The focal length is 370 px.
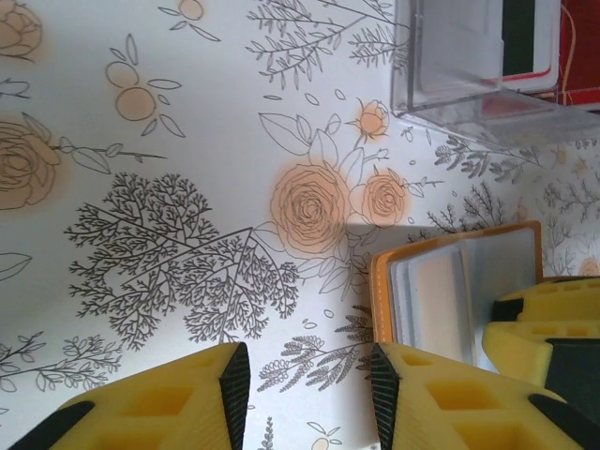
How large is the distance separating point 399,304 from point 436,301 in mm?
30

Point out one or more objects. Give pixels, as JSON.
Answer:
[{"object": "clear rack", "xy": [450, 94]}]

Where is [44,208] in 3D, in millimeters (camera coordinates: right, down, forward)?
(-79, -5, 110)

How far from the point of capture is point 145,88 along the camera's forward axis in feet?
0.411

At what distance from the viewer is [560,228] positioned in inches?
10.37

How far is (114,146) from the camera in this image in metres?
0.120

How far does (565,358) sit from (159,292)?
0.521 feet

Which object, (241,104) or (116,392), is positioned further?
(241,104)

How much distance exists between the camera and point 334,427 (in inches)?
6.39

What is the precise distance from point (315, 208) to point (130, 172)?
0.243 feet

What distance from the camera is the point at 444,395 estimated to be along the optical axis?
70mm

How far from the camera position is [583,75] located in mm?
164

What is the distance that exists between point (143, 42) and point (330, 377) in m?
0.151

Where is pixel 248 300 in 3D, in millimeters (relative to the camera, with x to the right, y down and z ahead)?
(-21, 29, 143)

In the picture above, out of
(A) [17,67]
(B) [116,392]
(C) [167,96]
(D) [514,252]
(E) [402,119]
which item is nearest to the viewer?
(B) [116,392]

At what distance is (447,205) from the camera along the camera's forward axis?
20.2 centimetres

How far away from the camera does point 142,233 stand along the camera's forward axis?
12.4cm

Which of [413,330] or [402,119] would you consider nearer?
[413,330]
